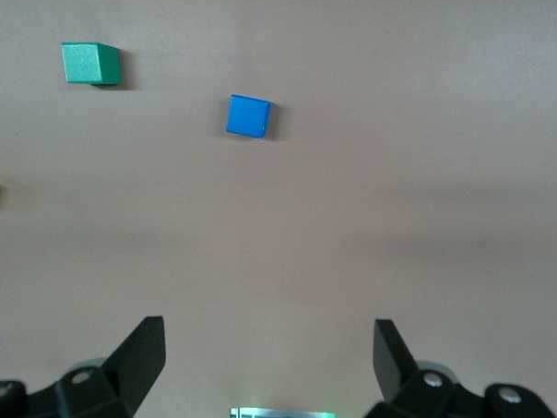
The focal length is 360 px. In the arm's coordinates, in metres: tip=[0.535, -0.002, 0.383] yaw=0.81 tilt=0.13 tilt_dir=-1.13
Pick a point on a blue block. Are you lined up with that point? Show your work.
Blue block: pixel (248, 113)
Where the gripper would land: (298, 178)
Error right in the picture ~ -0.063 m
Error up in the picture ~ 0.097 m
Picture right, in the arm's axes = (cos(yaw), sin(yaw)) = (cos(0.81), sin(0.81)) = (0.689, 0.724)
Picture up, in the arm's axes = (-sin(yaw), cos(yaw)) = (-0.724, 0.689)
Move = error right * picture right + error up * picture up = -0.063 * (0.689, 0.724) + 0.097 * (-0.724, 0.689) = (-0.114, 0.021) m
Target = tip + move = (0.535, -0.002) + (-0.114, 0.021) = (0.421, 0.019) m
Length of the move = sqrt((-0.114)**2 + 0.021**2) = 0.116 m
Lined up (within 0.02 m)? 0.116 >= 0.02, so no
